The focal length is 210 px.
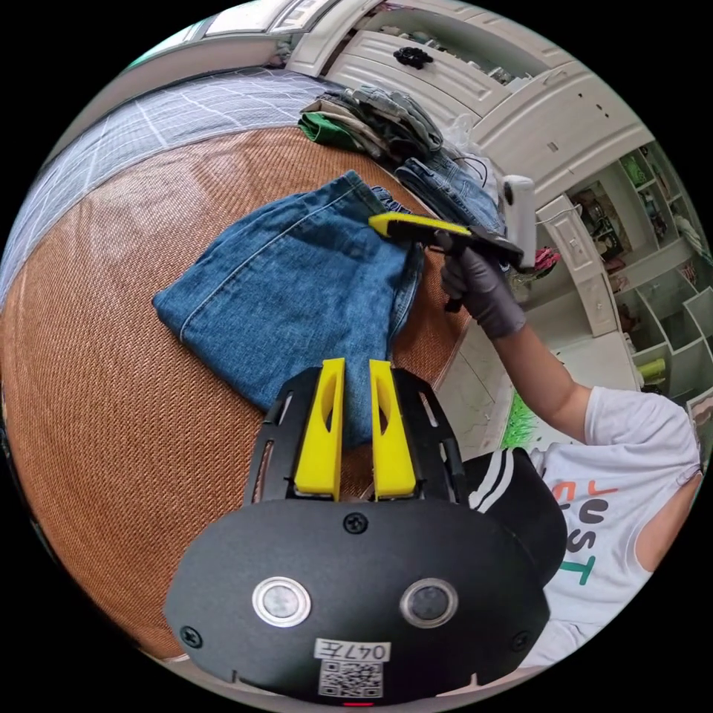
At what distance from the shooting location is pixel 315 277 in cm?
44.8

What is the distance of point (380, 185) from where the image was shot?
2.552 feet

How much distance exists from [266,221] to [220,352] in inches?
12.78

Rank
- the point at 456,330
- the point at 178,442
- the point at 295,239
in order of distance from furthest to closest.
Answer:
the point at 456,330 > the point at 295,239 > the point at 178,442

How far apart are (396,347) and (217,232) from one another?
60.1 centimetres

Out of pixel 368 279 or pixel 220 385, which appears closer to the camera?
pixel 220 385

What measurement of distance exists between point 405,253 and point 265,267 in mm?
399

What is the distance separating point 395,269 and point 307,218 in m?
0.265

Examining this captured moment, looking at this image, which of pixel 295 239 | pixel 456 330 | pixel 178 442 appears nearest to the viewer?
pixel 178 442

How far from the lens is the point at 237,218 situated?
45.7 cm

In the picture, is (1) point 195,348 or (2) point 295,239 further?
(2) point 295,239

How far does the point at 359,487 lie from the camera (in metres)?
0.440

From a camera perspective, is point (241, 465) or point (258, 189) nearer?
point (241, 465)

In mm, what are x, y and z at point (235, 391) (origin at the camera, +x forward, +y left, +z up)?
(391, 257, -59)

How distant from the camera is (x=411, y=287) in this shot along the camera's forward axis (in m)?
0.568

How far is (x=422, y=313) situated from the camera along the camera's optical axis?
26.52 inches

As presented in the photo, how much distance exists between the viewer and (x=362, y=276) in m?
0.508

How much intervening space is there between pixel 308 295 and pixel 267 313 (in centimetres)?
9.7

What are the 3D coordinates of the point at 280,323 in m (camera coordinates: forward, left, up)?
(0.400, 0.156, 0.079)

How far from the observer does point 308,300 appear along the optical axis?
16.87 inches

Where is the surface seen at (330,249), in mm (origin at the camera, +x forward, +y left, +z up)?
(482, 71, 285)

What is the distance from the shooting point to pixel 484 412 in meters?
3.165

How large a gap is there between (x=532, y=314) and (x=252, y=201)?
4.612 m
